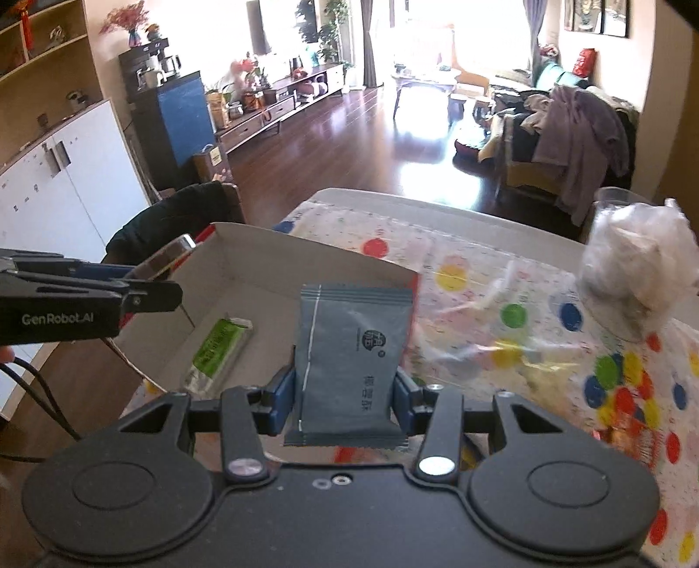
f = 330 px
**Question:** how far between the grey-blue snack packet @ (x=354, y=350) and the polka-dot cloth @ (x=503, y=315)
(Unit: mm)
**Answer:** 349 millimeters

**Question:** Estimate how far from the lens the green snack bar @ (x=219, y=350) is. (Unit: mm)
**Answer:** 374 millimeters

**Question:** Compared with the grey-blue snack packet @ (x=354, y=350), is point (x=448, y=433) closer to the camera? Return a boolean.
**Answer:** true

